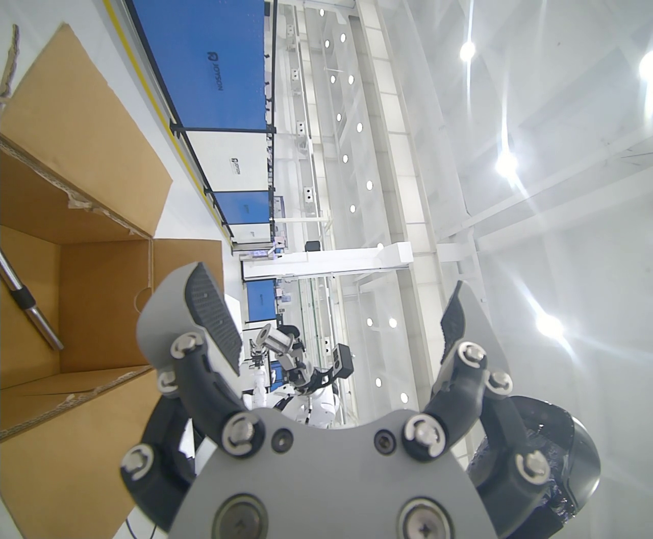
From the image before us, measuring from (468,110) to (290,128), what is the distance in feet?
15.346

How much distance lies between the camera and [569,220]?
3.221m

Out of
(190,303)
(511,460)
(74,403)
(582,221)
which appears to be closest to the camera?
(511,460)

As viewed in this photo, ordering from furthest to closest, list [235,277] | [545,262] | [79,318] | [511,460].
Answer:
[235,277] > [545,262] > [79,318] > [511,460]

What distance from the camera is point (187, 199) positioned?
300.5 centimetres

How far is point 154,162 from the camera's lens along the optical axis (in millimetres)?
389

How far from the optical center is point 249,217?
471.8cm

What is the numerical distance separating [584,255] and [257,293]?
21.958 feet

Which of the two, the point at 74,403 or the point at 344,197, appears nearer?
the point at 74,403

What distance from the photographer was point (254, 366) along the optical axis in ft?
5.514

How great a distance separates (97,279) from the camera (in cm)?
40.3

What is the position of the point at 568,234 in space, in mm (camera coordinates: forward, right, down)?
(3242, 3294, -487)

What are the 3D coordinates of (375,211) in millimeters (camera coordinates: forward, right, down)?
(6440, 1116, -1535)

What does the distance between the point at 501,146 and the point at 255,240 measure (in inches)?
205.80

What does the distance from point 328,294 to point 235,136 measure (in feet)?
17.476

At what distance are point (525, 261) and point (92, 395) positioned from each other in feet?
16.181

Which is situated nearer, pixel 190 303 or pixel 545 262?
pixel 190 303

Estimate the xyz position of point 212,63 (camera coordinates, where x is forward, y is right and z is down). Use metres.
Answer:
(1.987, -1.044, -1.764)

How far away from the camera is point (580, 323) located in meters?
3.176

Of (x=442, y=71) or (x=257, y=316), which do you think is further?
(x=257, y=316)

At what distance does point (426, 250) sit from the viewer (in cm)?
543.8

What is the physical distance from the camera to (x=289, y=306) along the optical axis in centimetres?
737.9

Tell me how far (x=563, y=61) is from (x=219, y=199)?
5.471 m
